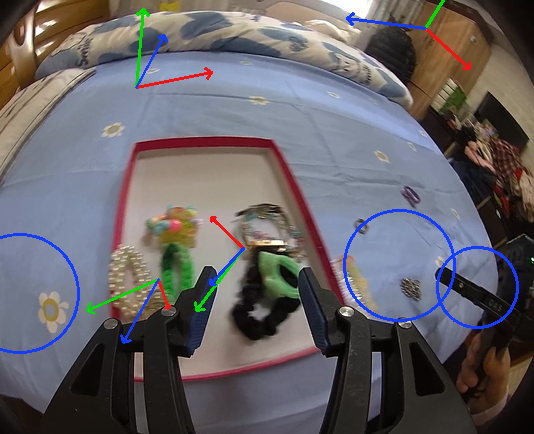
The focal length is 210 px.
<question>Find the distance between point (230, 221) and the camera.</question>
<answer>240mm</answer>
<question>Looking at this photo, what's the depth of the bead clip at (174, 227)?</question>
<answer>186mm</answer>
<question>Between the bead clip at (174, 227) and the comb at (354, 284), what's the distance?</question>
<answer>211mm</answer>
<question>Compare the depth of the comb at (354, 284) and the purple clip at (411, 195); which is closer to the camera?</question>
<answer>the comb</answer>
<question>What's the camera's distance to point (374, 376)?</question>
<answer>159mm</answer>
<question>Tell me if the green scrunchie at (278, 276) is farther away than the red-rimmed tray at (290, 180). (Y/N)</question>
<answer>N</answer>
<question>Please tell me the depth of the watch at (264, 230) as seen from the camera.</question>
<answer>242mm</answer>
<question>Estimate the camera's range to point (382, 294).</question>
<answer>229mm</answer>
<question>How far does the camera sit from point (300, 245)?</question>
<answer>239mm</answer>
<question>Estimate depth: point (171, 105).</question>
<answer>346mm</answer>
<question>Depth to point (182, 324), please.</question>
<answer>70mm</answer>
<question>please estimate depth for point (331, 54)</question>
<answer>669mm</answer>
